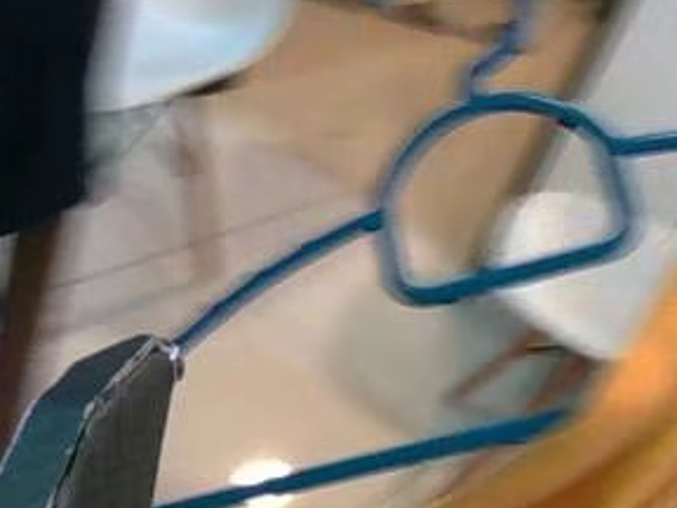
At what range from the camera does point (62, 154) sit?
0.761 metres

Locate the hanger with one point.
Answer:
(508,194)

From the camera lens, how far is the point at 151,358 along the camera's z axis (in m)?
0.110

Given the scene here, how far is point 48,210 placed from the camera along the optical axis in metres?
0.784

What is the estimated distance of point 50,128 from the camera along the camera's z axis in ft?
2.441

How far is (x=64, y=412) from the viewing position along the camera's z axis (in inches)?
3.51

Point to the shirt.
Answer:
(659, 410)
